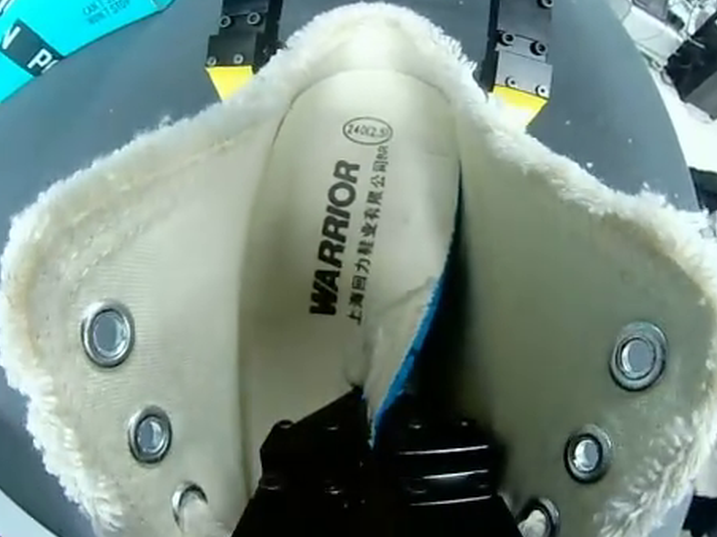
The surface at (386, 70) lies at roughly 10.9 centimetres from the camera.
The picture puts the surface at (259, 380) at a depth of 9.9 centimetres.
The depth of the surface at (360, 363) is 10.3 centimetres.
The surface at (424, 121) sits 10.5 centimetres from the camera.
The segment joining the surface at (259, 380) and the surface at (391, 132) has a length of 9.2 centimetres.
